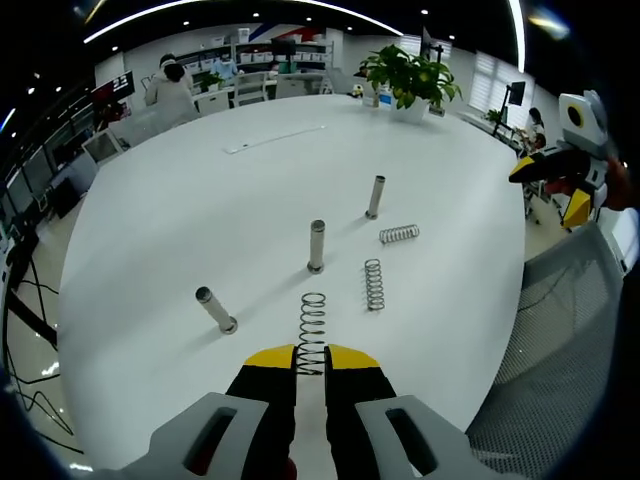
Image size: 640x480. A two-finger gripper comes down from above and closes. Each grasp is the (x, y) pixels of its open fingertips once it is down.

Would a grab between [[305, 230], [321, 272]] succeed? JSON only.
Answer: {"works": true}

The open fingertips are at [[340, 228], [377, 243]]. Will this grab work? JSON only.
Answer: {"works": false, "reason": "misses"}

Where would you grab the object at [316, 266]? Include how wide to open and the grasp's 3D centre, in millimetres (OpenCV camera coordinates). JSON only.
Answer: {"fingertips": [[296, 268], [334, 232]], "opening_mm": 55, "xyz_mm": [1, 0, 191]}

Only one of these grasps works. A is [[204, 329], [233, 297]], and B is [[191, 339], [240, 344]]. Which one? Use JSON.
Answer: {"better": "A", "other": "misses"}

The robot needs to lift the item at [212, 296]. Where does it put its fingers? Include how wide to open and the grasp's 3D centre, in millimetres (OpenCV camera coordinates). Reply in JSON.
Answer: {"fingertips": [[202, 326], [234, 299]], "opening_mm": 34, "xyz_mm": [-75, 49, 146]}

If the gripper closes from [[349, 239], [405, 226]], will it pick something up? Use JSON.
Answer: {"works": false, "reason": "slips"}

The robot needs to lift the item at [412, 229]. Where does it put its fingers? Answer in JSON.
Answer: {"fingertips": [[369, 238], [422, 230]]}

